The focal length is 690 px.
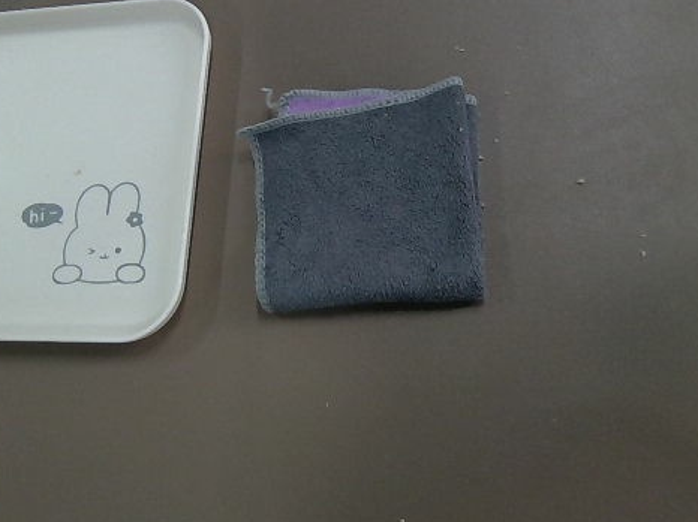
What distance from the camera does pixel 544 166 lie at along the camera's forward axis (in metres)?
0.37

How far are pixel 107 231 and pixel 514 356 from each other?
0.25 metres

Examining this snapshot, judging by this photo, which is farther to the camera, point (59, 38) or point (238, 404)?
point (59, 38)

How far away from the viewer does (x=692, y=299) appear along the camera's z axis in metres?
0.34

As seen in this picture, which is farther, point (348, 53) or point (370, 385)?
point (348, 53)

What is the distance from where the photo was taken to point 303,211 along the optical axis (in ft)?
1.26

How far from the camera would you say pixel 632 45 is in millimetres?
379

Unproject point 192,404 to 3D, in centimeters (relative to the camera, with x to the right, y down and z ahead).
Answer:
(-8.5, 7.8, 38.1)

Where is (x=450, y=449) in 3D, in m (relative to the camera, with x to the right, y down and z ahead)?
(0.050, 0.094, 0.346)

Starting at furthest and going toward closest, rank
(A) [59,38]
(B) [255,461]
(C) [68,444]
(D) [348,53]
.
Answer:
1. (A) [59,38]
2. (D) [348,53]
3. (C) [68,444]
4. (B) [255,461]

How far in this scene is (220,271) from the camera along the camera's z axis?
398 mm

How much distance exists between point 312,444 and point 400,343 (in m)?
0.07

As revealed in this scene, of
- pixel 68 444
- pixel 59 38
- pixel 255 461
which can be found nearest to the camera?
pixel 255 461

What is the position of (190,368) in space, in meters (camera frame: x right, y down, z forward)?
(-0.087, 0.059, 0.386)

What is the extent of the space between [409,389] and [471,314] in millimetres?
50

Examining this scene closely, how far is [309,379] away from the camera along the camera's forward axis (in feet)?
1.22

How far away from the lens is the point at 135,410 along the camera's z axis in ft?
1.27

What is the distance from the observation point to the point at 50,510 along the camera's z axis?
383 mm

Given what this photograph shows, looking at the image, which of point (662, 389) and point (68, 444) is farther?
point (68, 444)

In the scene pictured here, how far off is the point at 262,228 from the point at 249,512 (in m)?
0.15

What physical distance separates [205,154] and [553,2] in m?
0.22

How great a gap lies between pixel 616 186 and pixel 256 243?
0.20 metres

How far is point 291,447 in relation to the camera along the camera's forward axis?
0.36 m
